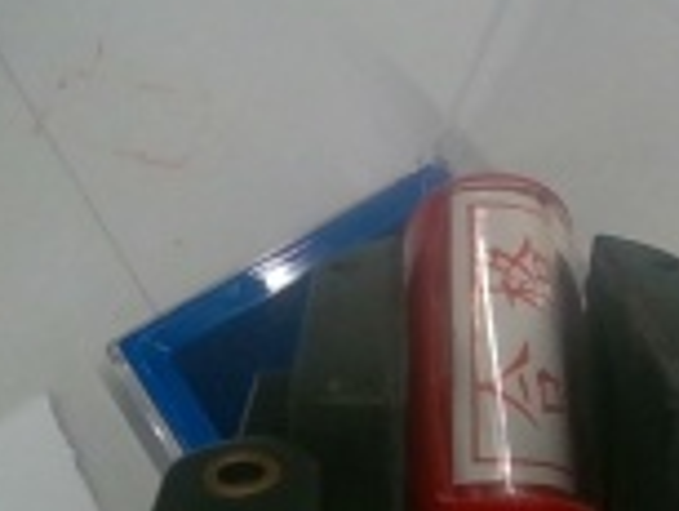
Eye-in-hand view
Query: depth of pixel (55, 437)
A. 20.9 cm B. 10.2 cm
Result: A
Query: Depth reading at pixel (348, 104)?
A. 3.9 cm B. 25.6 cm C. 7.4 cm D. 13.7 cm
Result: B
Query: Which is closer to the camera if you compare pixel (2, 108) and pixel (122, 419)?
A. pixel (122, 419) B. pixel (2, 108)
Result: A
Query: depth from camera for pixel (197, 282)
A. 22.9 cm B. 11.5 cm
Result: A
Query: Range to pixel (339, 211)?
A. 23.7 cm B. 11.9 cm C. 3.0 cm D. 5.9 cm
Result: A
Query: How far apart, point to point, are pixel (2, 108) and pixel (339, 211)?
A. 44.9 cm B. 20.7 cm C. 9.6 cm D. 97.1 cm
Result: C
